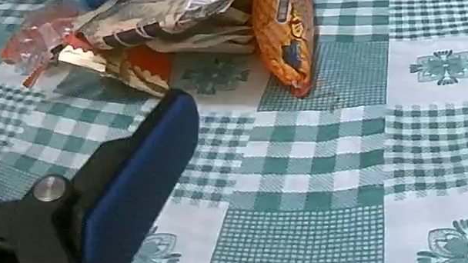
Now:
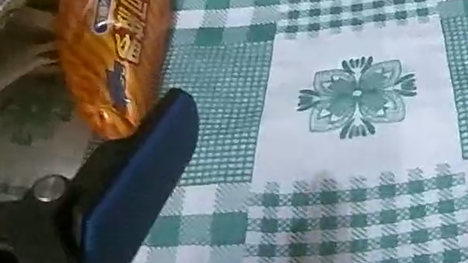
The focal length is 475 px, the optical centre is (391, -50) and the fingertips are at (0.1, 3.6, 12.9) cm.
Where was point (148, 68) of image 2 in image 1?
[310, 50]
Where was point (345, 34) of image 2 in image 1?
[433, 39]
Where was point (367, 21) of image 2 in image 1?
[447, 33]
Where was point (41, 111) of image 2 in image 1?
[221, 76]
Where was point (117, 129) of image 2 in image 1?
[296, 77]
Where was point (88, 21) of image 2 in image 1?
[273, 15]
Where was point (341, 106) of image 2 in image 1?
[436, 70]
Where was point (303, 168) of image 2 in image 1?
[416, 98]
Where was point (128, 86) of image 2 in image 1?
[303, 53]
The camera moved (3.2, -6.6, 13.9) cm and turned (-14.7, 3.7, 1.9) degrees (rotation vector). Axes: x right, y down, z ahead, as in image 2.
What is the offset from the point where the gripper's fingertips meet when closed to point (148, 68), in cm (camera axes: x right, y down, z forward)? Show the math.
Same point in image 1: (310, 50)
Lens distortion: too large to triangulate
Estimated depth ≈ 18.6 cm
Right of the camera ≈ -10.8 cm
Down from the camera ≈ 5.2 cm
From the fingertips = (right, down, depth) - fingertips = (-10.8, 5.2, 18.6) - (0.1, 3.6, 12.9) = (-10.9, 1.6, 5.7) cm
Between the fingers? no
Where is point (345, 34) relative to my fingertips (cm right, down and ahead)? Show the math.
Same point in image 1: (433, 39)
Lens distortion: small
With the camera's turn undone = (433, 39) rotated by (14.7, -3.7, -1.9) degrees = (403, -85)
Disparity in y = -85 - 34 = -119 px
Pixels from centre = -85 - (-50) = -35 px
Depth = (focal length * move down - pixels from centre * move ahead) / disparity = (475 * (-6.6) - (-35) * 13.9) / (-119) = (-3135 - (-486.5)) / (-119) = -2648.5 / (-119) = 22.3 cm
Right of the camera ≈ -2.2 cm
Down from the camera ≈ 4.1 cm
From the fingertips = (right, down, depth) - fingertips = (-2.2, 4.1, 22.3) - (0.1, 3.6, 12.9) = (-2.3, 0.5, 9.4) cm
Between the fingers? no
